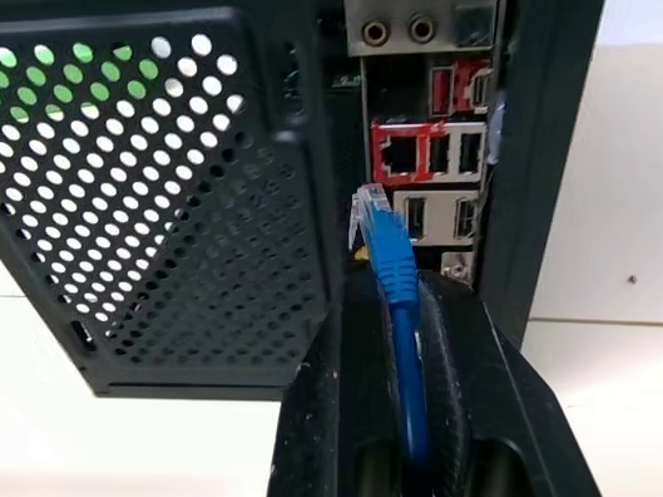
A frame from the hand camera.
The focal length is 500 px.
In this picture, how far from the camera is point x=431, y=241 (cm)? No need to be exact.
16 cm
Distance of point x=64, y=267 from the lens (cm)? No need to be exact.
18 cm
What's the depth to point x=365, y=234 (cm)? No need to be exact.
11 cm
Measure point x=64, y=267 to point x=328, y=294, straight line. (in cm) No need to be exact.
10 cm
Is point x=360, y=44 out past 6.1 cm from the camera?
yes
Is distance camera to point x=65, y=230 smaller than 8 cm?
no
